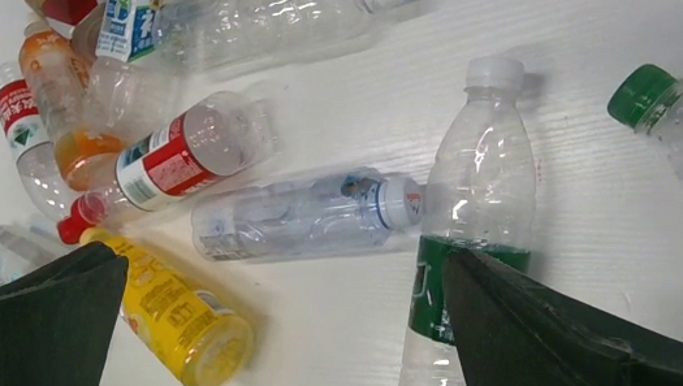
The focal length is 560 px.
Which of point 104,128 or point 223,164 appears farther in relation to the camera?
point 104,128

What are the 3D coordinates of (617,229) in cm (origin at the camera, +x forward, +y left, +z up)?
(33.4, -15.6, -2.0)

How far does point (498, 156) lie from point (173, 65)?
317mm

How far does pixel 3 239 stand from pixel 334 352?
399 millimetres

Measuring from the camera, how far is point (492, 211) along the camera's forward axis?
0.32m

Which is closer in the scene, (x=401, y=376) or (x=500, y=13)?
(x=401, y=376)

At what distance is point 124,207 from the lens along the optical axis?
48.5 centimetres

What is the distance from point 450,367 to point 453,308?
0.19 metres

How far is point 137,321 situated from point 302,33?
26.5cm

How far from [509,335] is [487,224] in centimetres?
21.9

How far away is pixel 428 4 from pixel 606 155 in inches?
6.06

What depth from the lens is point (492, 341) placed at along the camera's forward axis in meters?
0.12

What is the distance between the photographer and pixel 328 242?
15.37 inches

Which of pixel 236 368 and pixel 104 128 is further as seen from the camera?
pixel 104 128

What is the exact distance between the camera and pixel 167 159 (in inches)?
17.21

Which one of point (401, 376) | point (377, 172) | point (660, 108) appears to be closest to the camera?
point (660, 108)

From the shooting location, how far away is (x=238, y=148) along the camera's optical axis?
17.12 inches

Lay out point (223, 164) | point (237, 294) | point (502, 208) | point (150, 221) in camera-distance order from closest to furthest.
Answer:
point (502, 208) → point (223, 164) → point (237, 294) → point (150, 221)

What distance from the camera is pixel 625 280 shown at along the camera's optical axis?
33.2cm

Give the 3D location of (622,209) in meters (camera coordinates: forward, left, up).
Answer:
(0.333, -0.158, -0.009)

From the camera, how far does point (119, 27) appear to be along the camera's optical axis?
47.2 cm

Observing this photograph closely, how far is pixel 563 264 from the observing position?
34.8cm

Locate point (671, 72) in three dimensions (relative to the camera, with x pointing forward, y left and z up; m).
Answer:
(0.321, -0.180, 0.067)
